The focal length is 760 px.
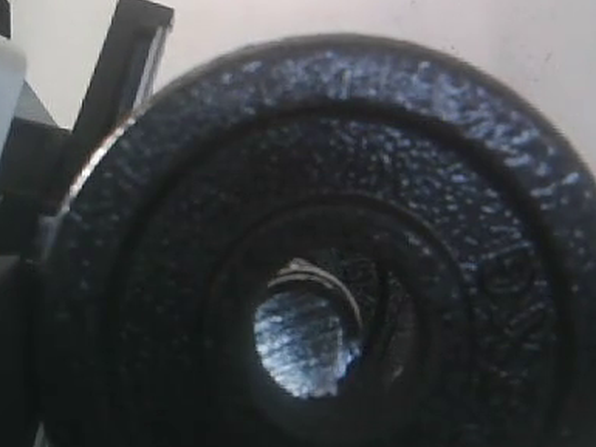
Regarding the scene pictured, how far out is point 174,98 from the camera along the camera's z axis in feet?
0.299

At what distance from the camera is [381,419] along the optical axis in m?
0.097

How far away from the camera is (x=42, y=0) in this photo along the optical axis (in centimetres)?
93.4

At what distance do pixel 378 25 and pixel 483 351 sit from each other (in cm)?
28.6

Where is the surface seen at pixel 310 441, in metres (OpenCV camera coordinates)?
(0.002, 0.026, 0.096)

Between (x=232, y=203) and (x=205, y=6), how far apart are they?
0.454 meters

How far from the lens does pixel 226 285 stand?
0.095 metres

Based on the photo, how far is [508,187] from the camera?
93 millimetres

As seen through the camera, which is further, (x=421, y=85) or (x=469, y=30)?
(x=469, y=30)

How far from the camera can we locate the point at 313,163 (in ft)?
0.305

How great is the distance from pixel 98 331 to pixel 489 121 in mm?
53

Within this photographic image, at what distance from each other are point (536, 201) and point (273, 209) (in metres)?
0.032

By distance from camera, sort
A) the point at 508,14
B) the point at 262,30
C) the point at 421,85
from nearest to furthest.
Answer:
1. the point at 421,85
2. the point at 508,14
3. the point at 262,30

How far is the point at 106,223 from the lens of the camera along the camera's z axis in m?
0.093

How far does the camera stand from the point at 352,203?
94mm

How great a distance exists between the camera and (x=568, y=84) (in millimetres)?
271

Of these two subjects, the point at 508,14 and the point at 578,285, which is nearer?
the point at 578,285

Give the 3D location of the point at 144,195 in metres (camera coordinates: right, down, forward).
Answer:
(-0.018, -0.003, 0.093)

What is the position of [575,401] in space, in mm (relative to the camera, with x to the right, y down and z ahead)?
(34, 22, 96)

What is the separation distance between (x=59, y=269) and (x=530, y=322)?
5.7 centimetres

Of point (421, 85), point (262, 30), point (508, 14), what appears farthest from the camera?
point (262, 30)

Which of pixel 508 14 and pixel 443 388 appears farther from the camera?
pixel 508 14
